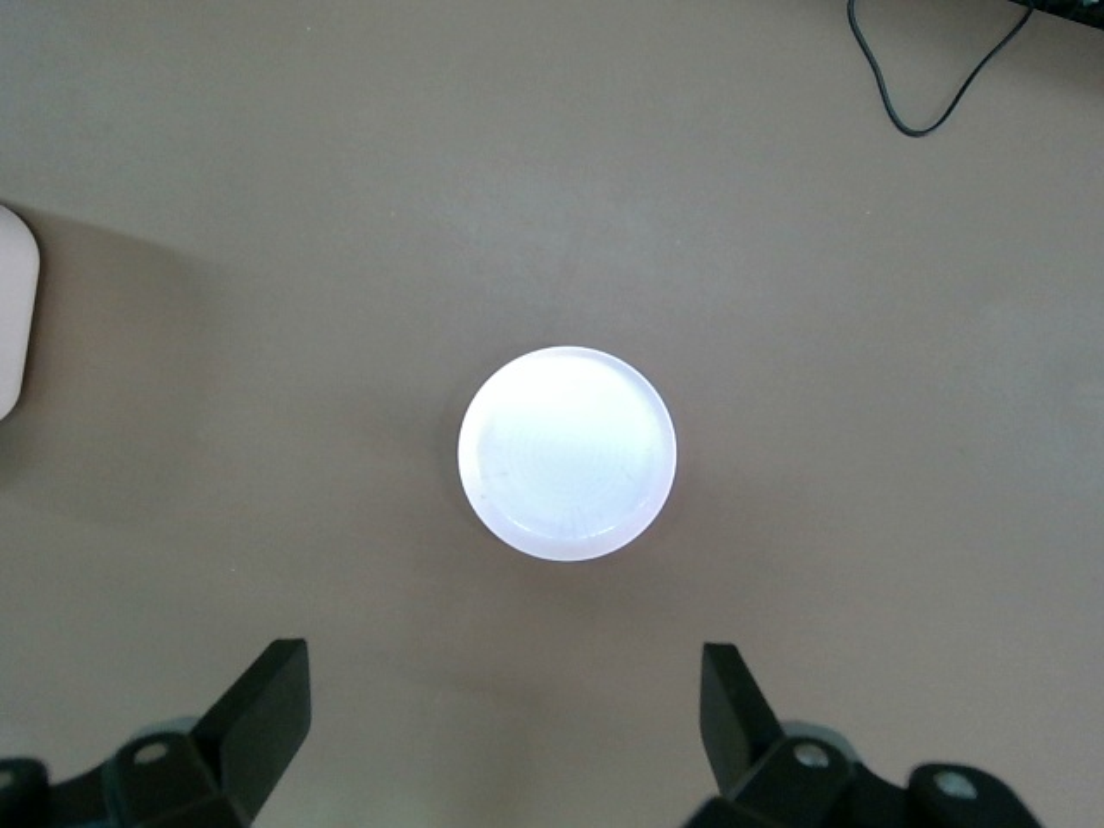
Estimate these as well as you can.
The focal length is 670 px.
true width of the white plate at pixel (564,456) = 18 cm
